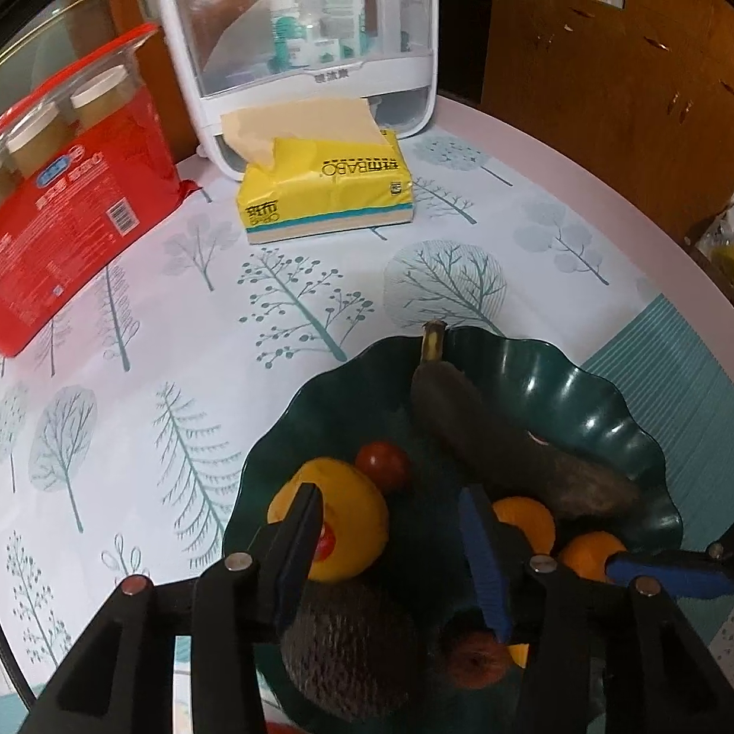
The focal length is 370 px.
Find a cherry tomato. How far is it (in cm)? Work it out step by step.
Position in the image: (383, 466)
Edge pixels: (364, 445), (406, 485)
Size in pixels = √((406 − 364)² + (485 − 445)²) = 58 px
Actual size ≈ 2.8 cm
Distance = focal length × actual size / size in pixels = 370 × 2.8 / 58 = 17.9 cm
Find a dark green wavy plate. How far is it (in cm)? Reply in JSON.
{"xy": [595, 415], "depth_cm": 18.1}
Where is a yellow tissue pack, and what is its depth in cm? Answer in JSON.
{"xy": [328, 184], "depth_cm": 23.0}
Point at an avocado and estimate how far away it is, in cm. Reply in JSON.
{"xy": [352, 653], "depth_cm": 10.5}
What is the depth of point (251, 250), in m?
0.268
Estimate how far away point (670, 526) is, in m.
0.149
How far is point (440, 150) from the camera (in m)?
0.330
